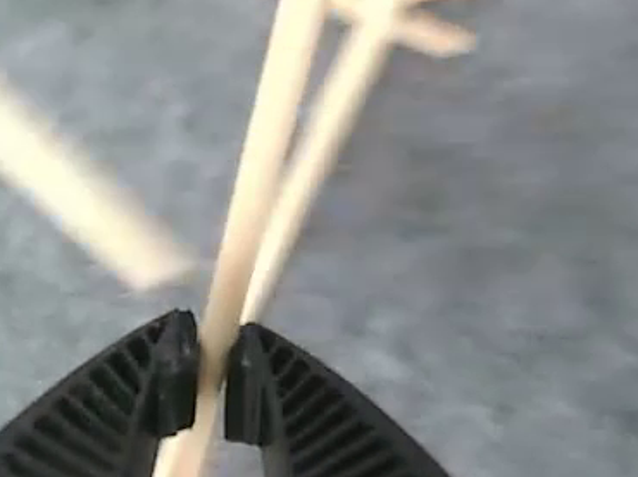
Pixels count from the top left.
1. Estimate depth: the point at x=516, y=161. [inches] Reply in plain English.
The image puts the point at x=516, y=161 at a depth of 6.7 in.
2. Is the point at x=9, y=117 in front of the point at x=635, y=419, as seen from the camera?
Yes.
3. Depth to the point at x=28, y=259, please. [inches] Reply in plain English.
The distance from the camera to the point at x=28, y=259 comes out to 6.6 in.
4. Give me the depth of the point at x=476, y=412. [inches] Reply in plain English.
From the viewpoint of this photo, the point at x=476, y=412 is 7.4 in away.
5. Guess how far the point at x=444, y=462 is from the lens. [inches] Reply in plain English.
In camera coordinates, the point at x=444, y=462 has a depth of 7.6 in.
